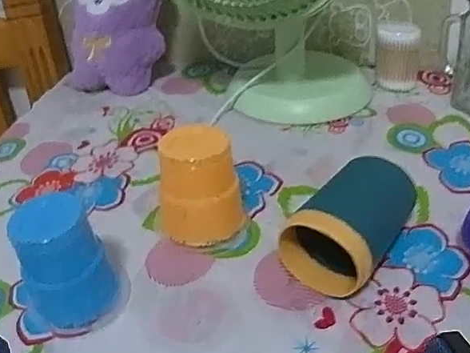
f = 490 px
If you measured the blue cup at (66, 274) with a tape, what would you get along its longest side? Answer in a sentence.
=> The estimated length of the blue cup at (66, 274) is 3.7 in.
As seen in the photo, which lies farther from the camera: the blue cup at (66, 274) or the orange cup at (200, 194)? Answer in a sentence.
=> In this photo, of the blue cup at (66, 274) and the orange cup at (200, 194), the more distant one is the orange cup.
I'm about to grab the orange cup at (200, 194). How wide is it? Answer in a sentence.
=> The real width of the orange cup at (200, 194) is roughly 2.3 in.
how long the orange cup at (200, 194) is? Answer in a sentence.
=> At its longest, the orange cup at (200, 194) measures roughly 3.6 in.
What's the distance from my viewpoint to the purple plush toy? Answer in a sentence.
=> The purple plush toy appears at a camera distance of 23.6 in.
